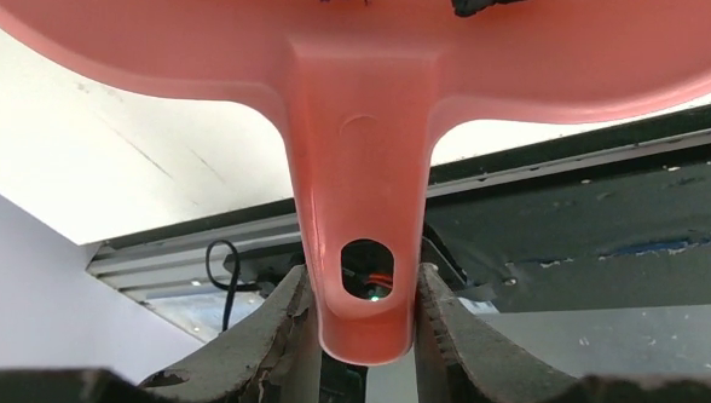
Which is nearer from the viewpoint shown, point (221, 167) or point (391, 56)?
point (391, 56)

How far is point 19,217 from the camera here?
0.517 meters

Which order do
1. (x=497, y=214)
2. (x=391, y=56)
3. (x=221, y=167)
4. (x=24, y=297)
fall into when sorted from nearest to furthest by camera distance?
(x=391, y=56) → (x=497, y=214) → (x=221, y=167) → (x=24, y=297)

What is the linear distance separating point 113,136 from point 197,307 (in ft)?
0.868

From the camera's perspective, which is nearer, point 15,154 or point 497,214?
point 497,214

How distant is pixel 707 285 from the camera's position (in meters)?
0.296

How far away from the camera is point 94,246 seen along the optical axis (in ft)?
1.864

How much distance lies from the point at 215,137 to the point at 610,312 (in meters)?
0.285

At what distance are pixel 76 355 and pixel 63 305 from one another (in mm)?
54

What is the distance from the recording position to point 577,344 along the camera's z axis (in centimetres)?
40.1

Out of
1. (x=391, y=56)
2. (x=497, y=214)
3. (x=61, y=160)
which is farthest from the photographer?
(x=61, y=160)

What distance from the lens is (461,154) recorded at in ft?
0.881

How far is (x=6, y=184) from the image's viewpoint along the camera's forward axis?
44.8cm

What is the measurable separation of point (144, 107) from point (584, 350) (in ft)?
1.197

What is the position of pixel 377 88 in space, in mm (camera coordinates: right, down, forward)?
(4, -20, 94)

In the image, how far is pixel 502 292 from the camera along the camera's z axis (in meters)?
0.364

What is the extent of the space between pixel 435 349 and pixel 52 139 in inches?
14.41

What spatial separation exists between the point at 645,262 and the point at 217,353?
11.30 inches

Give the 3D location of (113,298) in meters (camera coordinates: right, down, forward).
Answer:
(-0.273, 0.111, 0.599)

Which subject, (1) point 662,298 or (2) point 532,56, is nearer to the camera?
(2) point 532,56

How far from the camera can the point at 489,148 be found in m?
0.259

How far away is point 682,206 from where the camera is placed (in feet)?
0.844

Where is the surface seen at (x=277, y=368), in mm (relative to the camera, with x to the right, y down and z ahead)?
(-11, 25, 77)
